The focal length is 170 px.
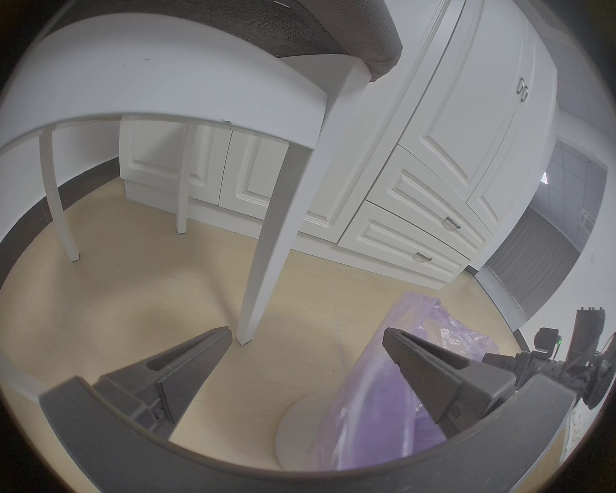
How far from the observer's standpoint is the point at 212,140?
0.350 meters

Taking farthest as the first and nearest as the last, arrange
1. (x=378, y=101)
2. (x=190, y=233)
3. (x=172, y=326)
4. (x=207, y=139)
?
1. (x=190, y=233)
2. (x=207, y=139)
3. (x=378, y=101)
4. (x=172, y=326)

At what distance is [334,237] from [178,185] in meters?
0.482

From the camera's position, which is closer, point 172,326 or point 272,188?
point 172,326

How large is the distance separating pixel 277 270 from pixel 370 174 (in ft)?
1.297

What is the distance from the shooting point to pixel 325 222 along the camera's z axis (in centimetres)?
52.3

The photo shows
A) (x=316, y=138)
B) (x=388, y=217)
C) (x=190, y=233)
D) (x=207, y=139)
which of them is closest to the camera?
(x=316, y=138)

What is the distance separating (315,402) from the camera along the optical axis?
25.2 centimetres

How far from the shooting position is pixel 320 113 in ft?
0.289

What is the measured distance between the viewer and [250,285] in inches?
7.70

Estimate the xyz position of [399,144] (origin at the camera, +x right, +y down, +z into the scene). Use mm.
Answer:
(246, -275, 376)

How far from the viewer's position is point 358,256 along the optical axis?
62.6 cm

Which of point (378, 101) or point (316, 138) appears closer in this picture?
point (316, 138)

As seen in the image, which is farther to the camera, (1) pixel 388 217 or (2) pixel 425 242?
(2) pixel 425 242

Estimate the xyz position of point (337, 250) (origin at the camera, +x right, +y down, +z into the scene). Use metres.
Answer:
(0.105, 0.013, 0.605)

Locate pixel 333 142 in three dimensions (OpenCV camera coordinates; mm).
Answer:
(18, -74, 108)

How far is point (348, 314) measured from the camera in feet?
1.526

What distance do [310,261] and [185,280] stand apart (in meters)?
0.391

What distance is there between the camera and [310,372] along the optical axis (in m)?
0.299

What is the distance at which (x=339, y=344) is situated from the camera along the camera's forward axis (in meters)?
0.378

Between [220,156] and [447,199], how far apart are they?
726 mm

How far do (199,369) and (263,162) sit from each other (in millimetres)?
443

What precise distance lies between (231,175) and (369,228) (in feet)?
1.483
